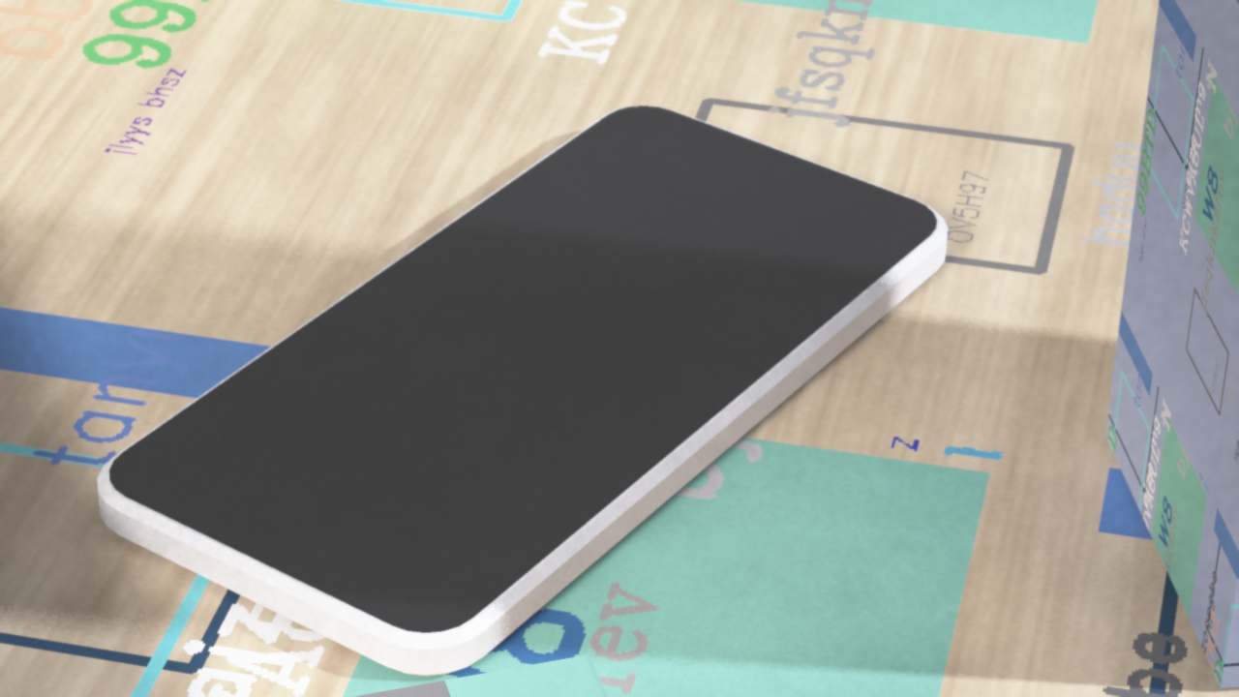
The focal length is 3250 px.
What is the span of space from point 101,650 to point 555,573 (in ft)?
0.23

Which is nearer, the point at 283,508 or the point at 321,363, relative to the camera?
the point at 283,508

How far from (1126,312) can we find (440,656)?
0.420ft

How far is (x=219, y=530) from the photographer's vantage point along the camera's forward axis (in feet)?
1.68

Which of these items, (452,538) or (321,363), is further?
(321,363)

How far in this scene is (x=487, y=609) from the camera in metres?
0.50

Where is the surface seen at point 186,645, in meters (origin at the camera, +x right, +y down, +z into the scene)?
(-0.067, 0.046, 0.501)

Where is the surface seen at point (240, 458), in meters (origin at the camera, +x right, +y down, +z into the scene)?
(-0.062, 0.018, 0.527)

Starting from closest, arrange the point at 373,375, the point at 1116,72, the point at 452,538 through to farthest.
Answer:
the point at 452,538 < the point at 373,375 < the point at 1116,72

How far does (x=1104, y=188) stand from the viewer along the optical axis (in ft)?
2.02

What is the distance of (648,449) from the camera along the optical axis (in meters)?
0.53

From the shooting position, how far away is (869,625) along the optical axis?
0.51m

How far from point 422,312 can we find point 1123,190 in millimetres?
142

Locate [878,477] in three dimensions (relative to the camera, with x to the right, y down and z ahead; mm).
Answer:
(43, 21, 539)

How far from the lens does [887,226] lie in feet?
1.93

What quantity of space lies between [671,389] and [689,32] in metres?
0.14

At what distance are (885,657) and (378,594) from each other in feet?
0.26

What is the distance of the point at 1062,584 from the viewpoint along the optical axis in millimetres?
516

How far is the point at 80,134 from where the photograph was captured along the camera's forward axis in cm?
62.7

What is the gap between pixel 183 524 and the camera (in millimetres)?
512

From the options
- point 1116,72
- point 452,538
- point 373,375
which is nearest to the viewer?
point 452,538
